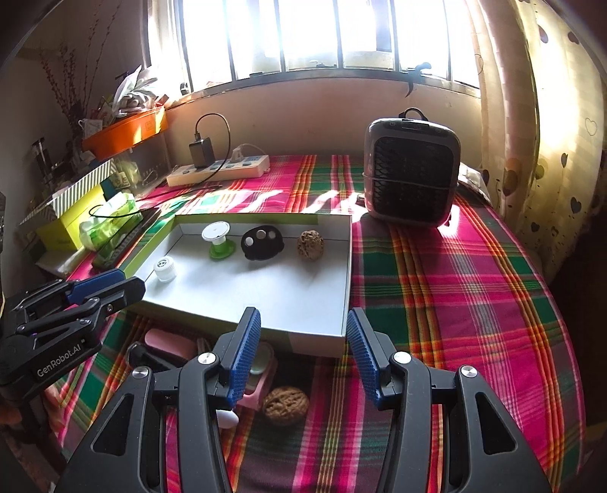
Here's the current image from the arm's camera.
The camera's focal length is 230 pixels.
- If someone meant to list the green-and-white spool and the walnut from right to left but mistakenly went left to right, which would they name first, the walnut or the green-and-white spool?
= the green-and-white spool
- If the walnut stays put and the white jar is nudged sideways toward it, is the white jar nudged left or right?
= right
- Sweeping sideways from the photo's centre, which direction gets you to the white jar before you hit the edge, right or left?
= left
